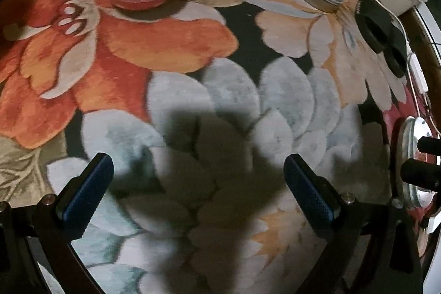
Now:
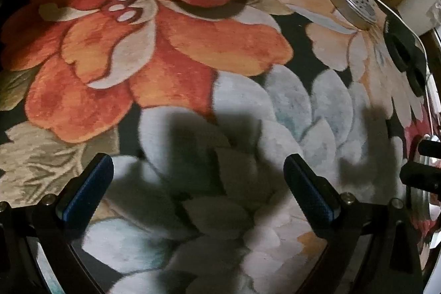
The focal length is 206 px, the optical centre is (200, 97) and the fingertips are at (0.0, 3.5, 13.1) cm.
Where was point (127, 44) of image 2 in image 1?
[71, 55]
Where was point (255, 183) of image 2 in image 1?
[195, 181]
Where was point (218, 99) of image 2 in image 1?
[152, 99]
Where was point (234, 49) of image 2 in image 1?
[171, 48]
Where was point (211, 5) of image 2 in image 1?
[144, 7]
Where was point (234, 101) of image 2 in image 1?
[169, 99]
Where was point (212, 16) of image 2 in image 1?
[152, 18]
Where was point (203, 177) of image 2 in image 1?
[141, 176]
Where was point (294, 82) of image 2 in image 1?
[238, 74]
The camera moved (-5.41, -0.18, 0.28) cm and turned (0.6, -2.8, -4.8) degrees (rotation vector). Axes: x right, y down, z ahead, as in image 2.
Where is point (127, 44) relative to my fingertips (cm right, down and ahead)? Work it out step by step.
Same point in image 1: (71, 55)
Lens distortion: too large to triangulate
Depth: about 20.0 cm
Right of the camera: about -7.7 cm
Down from the camera: about -5.6 cm
From the fingertips = (right, down, depth) - fingertips = (-7.7, -5.6, 20.0) - (0.0, 3.5, 13.1) = (-7.7, -9.1, 6.9) cm
Is that point where the fingertips would close? no
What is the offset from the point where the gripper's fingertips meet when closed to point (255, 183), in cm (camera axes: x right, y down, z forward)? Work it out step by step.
Same point in image 1: (195, 181)
Lens distortion: too large to triangulate
Depth: about 17.6 cm
Right of the camera: about 5.2 cm
Down from the camera: about 8.0 cm
From the fingertips = (right, down, depth) - fingertips = (5.2, 8.0, 17.6) - (0.0, 3.5, 13.1) = (5.2, 4.5, 4.5) cm
Is that point where the fingertips would close? no
